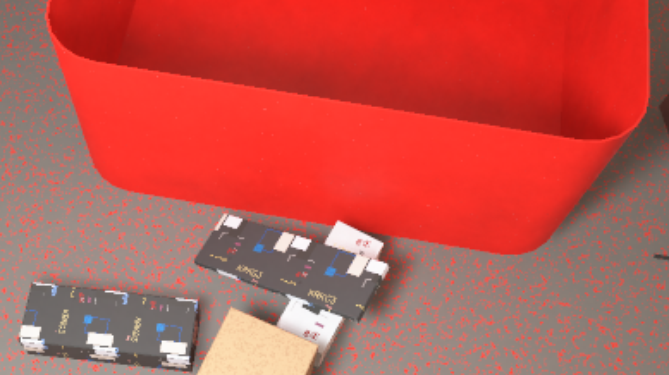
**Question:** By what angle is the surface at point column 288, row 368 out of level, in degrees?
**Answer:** 0

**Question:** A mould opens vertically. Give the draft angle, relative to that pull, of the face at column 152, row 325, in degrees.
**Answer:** 90

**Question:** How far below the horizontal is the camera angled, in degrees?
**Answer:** 61

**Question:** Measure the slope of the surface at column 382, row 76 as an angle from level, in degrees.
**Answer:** 0

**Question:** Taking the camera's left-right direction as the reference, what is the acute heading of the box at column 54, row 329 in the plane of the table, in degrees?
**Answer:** 4

